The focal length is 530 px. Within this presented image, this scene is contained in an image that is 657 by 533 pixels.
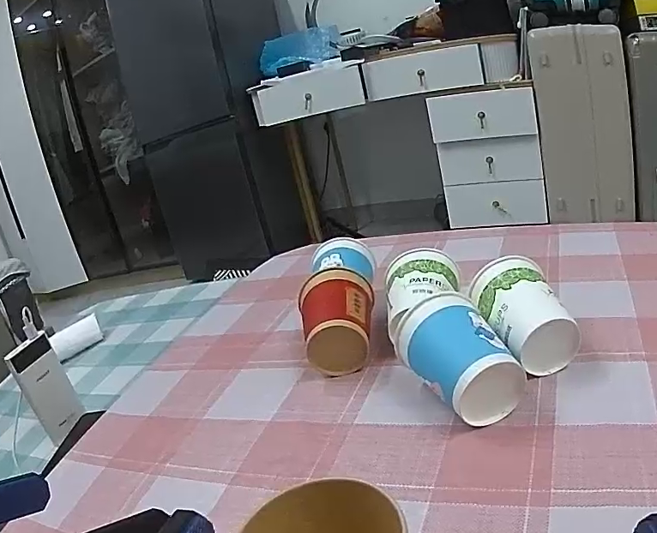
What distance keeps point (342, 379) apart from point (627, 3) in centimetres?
165.0

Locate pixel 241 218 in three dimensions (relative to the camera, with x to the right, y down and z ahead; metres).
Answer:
(-0.356, -0.204, 2.135)

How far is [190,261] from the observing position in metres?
2.33

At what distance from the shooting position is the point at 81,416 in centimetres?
69.0

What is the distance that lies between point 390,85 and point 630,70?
2.543 feet

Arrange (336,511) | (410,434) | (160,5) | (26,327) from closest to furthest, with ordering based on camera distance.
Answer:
(336,511)
(410,434)
(26,327)
(160,5)

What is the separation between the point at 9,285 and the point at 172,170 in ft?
2.89

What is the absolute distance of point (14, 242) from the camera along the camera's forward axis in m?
2.87

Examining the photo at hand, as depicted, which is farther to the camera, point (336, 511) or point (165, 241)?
point (165, 241)

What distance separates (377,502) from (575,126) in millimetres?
1601

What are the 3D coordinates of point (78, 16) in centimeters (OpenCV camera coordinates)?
(-126.2, -128.1, 218.7)

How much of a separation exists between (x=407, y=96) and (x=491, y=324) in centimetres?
145.7

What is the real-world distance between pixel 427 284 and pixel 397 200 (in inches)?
76.60

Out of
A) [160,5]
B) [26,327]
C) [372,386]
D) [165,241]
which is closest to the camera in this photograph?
[372,386]

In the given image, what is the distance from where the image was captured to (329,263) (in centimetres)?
54.6

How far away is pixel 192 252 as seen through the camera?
231.0 centimetres

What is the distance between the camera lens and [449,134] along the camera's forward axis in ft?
5.54

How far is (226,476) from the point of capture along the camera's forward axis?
0.37 m

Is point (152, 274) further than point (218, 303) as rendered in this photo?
Yes

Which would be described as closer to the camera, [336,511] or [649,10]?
[336,511]

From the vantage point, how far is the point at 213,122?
6.567 feet

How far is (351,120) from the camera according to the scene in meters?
2.28

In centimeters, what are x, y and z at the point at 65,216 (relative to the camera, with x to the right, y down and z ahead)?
(-147.7, -34.3, 269.6)
